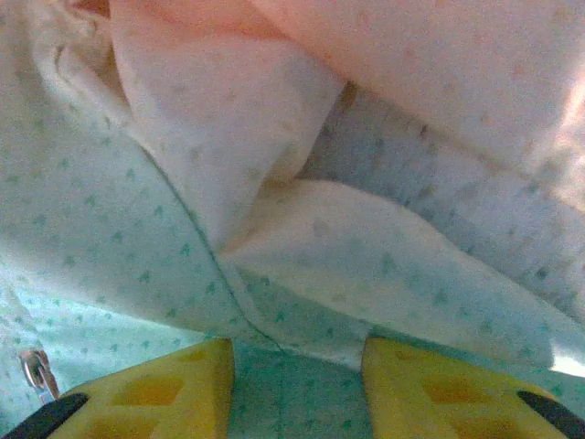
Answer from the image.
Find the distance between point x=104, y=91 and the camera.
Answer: 74mm.
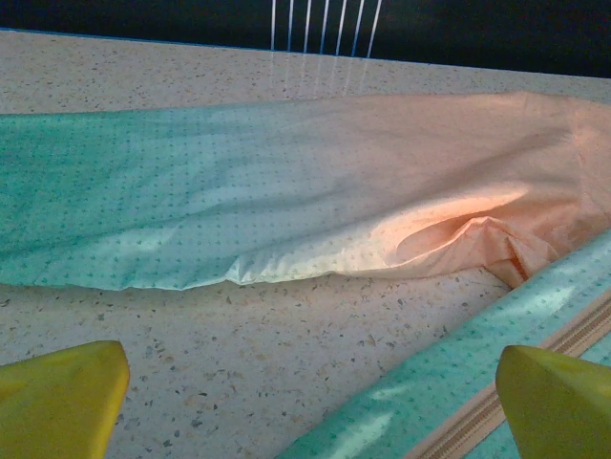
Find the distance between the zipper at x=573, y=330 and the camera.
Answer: 181mm.
